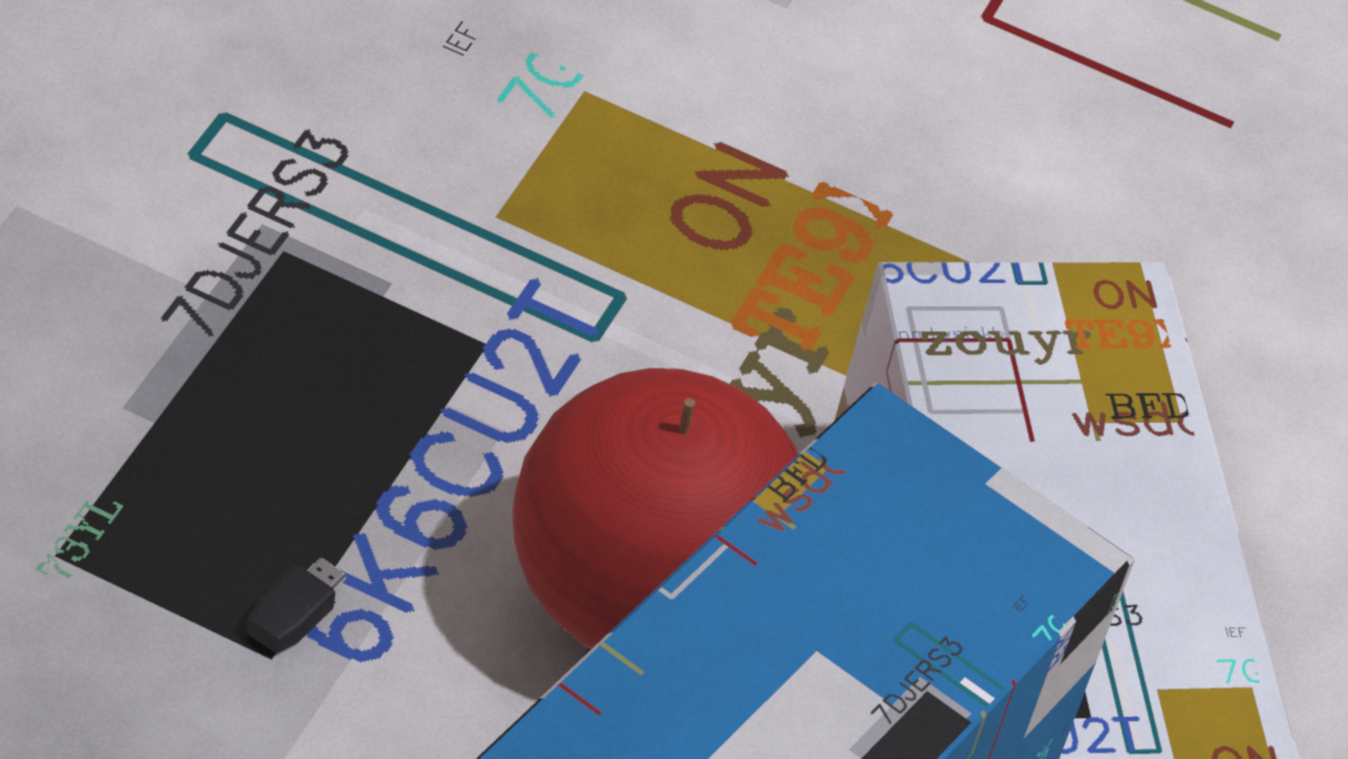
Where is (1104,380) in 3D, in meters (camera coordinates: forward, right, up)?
(0.979, 0.101, 0.000)

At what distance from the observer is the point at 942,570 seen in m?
0.77

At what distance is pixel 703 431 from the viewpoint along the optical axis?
3.166ft

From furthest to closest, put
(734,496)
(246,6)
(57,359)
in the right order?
1. (246,6)
2. (57,359)
3. (734,496)

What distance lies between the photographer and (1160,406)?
0.98 meters

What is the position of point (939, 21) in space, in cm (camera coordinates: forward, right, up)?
(115.7, 7.3, 9.9)

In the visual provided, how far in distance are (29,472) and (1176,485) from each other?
275 millimetres

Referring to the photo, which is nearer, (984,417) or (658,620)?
(658,620)

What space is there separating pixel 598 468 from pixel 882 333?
79 millimetres

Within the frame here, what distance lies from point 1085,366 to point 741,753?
27.2cm

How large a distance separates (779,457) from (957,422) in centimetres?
4.2

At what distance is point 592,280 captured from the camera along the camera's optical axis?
1.08m

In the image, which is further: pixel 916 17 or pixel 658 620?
pixel 916 17

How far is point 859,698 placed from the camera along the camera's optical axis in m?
0.74

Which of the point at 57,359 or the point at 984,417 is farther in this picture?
the point at 57,359

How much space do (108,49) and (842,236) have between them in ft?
0.66

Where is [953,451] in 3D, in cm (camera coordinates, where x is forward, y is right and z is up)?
(78.3, 5.2, -1.3)

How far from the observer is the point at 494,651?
3.273ft

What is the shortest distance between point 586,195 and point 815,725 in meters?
0.38

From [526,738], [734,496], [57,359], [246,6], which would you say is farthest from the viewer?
[246,6]

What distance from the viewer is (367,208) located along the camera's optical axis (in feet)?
3.55

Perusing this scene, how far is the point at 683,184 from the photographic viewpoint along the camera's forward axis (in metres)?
1.10

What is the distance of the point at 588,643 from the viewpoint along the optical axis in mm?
980
